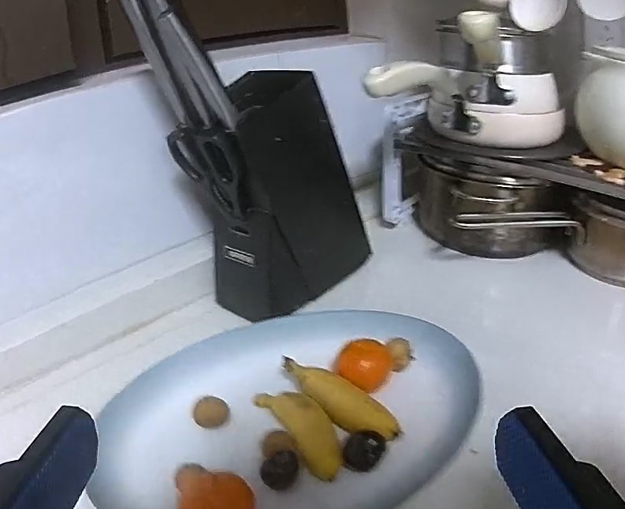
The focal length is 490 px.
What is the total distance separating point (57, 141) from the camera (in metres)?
0.383

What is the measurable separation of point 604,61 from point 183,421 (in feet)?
1.782

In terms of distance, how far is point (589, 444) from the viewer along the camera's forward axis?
0.996ft

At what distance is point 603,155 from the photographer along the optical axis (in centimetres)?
47.0

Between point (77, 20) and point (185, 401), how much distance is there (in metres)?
0.382

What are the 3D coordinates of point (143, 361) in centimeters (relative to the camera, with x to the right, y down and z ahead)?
(-16.0, 10.2, 43.5)

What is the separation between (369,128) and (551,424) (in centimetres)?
45.5

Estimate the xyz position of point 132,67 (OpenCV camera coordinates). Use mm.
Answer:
(-184, -195, 453)

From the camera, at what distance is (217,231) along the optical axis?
47.5cm

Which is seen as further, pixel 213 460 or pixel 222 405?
pixel 222 405

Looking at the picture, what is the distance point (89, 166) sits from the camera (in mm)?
411

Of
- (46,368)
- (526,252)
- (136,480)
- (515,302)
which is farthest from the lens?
(526,252)

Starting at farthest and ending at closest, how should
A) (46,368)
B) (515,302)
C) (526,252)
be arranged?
(526,252) → (515,302) → (46,368)

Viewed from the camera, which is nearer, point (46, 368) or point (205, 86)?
point (205, 86)

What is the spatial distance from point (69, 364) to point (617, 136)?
0.616 metres

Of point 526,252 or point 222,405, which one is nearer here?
point 222,405

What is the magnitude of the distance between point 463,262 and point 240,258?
10.59 inches

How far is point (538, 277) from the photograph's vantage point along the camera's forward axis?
0.523 metres

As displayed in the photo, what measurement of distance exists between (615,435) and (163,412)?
36.2cm

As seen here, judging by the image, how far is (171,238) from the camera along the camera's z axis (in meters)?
0.497

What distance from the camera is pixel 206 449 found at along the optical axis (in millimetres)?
332

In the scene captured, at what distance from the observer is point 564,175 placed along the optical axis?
0.461m

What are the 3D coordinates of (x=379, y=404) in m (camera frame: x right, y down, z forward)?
(0.048, 0.106, 0.333)
